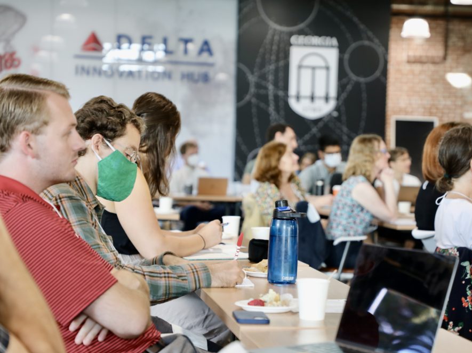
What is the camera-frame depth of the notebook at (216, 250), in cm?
254.3
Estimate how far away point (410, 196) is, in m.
6.379
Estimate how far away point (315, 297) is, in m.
1.594
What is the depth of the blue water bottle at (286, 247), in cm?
202.7
